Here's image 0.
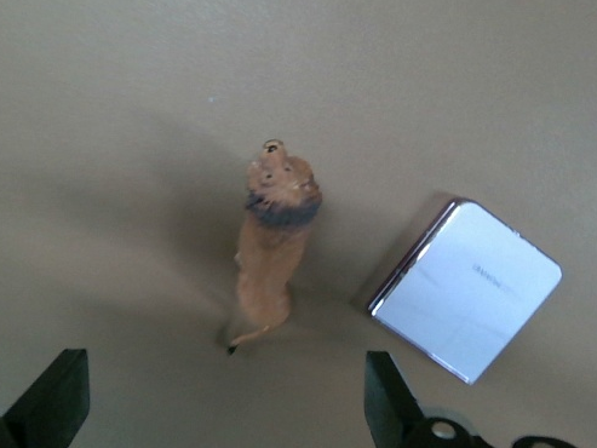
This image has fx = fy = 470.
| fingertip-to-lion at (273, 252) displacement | Right 18 mm, up 22 mm, forward 75 mm |
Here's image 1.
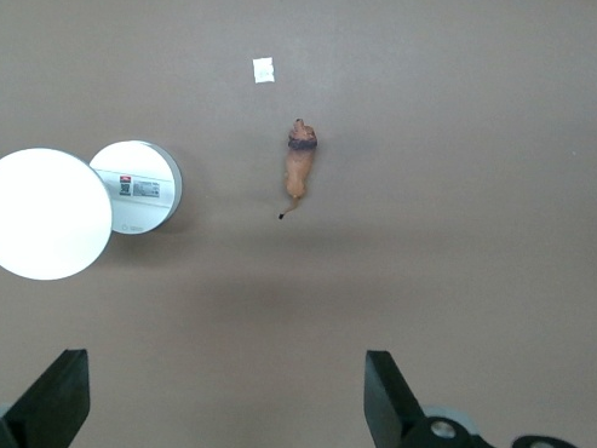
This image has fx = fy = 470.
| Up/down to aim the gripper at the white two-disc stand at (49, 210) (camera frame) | Up |
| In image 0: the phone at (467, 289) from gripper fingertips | 179 mm |
